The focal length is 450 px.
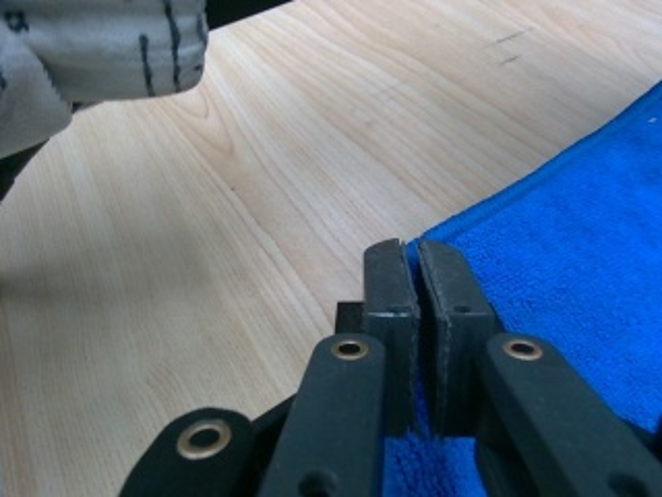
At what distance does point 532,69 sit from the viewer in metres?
0.26

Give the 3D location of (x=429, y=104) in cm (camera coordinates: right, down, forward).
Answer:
(5.6, -8.1, 24.9)

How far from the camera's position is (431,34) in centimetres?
29.6

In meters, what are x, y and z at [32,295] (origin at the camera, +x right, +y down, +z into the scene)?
(-0.128, 0.020, 0.204)

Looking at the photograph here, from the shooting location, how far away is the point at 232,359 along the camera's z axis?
0.17 metres

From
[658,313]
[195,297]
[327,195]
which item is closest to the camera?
[658,313]

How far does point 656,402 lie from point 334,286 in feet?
0.38

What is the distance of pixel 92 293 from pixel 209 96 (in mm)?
143

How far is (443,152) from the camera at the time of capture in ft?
0.73

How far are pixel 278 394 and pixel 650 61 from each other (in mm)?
274

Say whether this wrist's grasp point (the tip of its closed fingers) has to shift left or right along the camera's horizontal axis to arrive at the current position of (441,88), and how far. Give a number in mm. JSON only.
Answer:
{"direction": "right", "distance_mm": 46}

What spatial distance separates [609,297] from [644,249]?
2.8 cm

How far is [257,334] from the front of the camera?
0.17 meters

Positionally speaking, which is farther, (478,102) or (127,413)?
(478,102)

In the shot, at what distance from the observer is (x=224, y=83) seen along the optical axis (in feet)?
0.95

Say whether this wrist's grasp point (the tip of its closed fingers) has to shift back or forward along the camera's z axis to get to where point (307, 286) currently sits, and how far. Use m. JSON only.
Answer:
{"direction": "forward", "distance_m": 0.074}

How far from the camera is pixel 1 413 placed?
0.17m

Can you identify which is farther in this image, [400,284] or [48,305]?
[48,305]

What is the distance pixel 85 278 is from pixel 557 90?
25.7 cm

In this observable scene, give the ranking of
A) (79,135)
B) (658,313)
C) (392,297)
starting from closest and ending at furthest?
(392,297) < (658,313) < (79,135)

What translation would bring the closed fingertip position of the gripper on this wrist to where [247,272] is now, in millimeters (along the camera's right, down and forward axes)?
(-53, 4, 83)

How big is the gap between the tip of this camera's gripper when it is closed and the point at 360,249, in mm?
82

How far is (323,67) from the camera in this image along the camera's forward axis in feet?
0.94

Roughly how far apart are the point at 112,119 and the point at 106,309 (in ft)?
0.47

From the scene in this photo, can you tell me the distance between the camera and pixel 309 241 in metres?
0.20

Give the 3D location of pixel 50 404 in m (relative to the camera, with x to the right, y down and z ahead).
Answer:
(-0.100, 0.056, 0.170)

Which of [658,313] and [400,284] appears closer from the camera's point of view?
[400,284]
